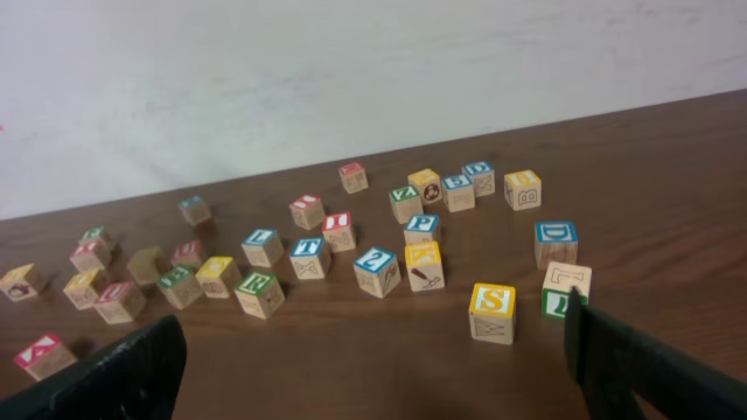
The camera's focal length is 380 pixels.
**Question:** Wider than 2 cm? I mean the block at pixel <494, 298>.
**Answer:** yes

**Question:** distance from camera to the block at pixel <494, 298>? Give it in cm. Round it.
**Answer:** approximately 28 cm

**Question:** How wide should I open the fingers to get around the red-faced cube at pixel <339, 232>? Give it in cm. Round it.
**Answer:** approximately 3 cm

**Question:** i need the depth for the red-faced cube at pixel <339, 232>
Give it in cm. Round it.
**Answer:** approximately 40 cm

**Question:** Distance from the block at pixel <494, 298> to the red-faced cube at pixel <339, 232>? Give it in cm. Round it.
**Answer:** approximately 18 cm

